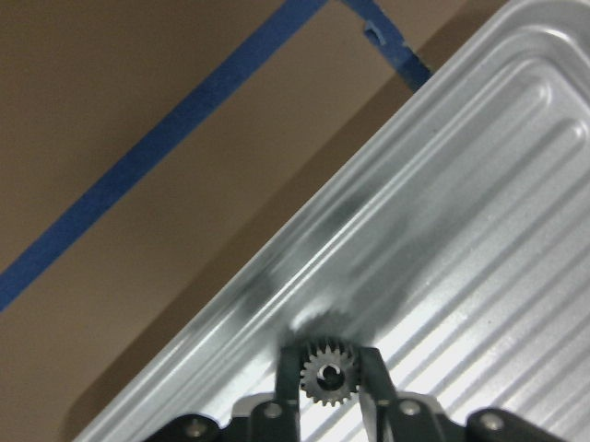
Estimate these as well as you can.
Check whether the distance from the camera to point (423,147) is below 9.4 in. yes
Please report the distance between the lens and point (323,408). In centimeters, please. 15.7 cm
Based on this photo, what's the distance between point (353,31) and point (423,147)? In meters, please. 0.047 m
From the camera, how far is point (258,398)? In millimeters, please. 120 mm
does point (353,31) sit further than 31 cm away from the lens no
